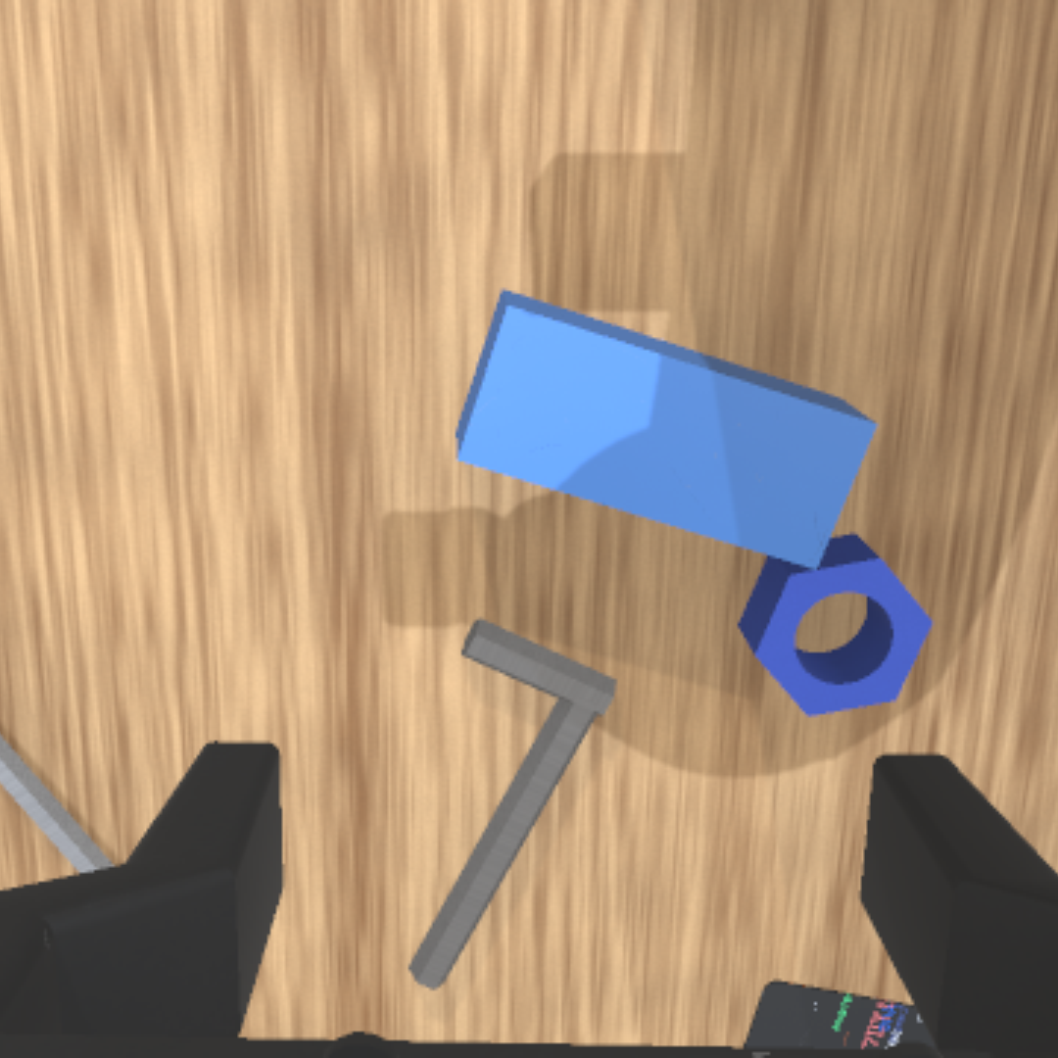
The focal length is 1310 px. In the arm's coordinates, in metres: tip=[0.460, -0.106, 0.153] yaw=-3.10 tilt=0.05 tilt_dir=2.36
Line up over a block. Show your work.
Block: pixel (659, 430)
Spot straight below the gripper: (509, 473)
Gap right in the image ≈ 0.027 m
Gap up in the image ≈ 0.015 m
Image right, in the arm's axes = (cos(yaw), sin(yaw)) = (cos(-3.10), sin(-3.10)) = (-0.999, -0.042)
Image up, in the arm's axes = (-sin(yaw), cos(yaw)) = (0.042, -0.999)
Move = gap right · image right + gap up · image up = 0.027 · (-0.999, -0.042) + 0.015 · (0.042, -0.999) = (-0.026, -0.016) m
Target = tip + move = (0.460, -0.106) + (-0.026, -0.016) = (0.434, -0.122) m
Length of the move = √((-0.026)² + (-0.016)²) = 0.031 m
Lined up to begin with (within 0.02 m)? 0.031 ≥ 0.02, so no
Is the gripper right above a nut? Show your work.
Nut: pixel (844, 665)
Spot straight below the gripper: (509, 473)
Gap right in the image ≈ 0.072 m
Gap up in the image ≈ -0.039 m
Image right, in the arm's axes = (cos(yaw), sin(yaw)) = (cos(-3.10), sin(-3.10)) = (-0.999, -0.042)
Image up, in the arm's axes = (-sin(yaw), cos(yaw)) = (0.042, -0.999)
Move = gap right · image right + gap up · image up = 0.072 · (-0.999, -0.042) + (-0.039) · (0.042, -0.999) = (-0.074, 0.036) m
Target = tip + move = (0.460, -0.106) + (-0.074, 0.036) = (0.386, -0.070) m
Length of the move = √((-0.074)² + 0.036²) = 0.082 m
Lined up (within 0.02 m)? 0.082 ≥ 0.02, so no
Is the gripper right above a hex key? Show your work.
Hex key: pixel (524, 792)
Spot straight below the gripper: (509, 473)
Gap right in the image ≈ 0.005 m
Gap up in the image ≈ -0.070 m
Image right, in the arm's axes = (cos(yaw), sin(yaw)) = (cos(-3.10), sin(-3.10)) = (-0.999, -0.042)
Image up, in the arm's axes = (-sin(yaw), cos(yaw)) = (0.042, -0.999)
Move = gap right · image right + gap up · image up = 0.005 · (-0.999, -0.042) + (-0.070) · (0.042, -0.999) = (-0.008, 0.070) m
Target = tip + move = (0.460, -0.106) + (-0.008, 0.070) = (0.452, -0.036) m
Length of the move = √((-0.008)² + 0.070²) = 0.070 m
Lined up (within 0.02 m)? 0.070 ≥ 0.02, so no
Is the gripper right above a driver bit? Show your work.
Driver bit: pixel (27, 792)
Spot straight below the gripper: (509, 473)
Gap right in the image ≈ -0.103 m
Gap up in the image ≈ -0.072 m
Image right, in the arm's axes = (cos(yaw), sin(yaw)) = (cos(-3.10), sin(-3.10)) = (-0.999, -0.042)
Image up, in the arm's axes = (-sin(yaw), cos(yaw)) = (0.042, -0.999)
Move = gap right · image right + gap up · image up = -0.103 · (-0.999, -0.042) + (-0.072) · (0.042, -0.999) = (0.100, 0.076) m
Target = tip + move = (0.460, -0.106) + (0.100, 0.076) = (0.560, -0.030) m
Length of the move = √(0.100² + 0.076²) = 0.126 m
Lined up (within 0.02 m)? 0.126 ≥ 0.02, so no
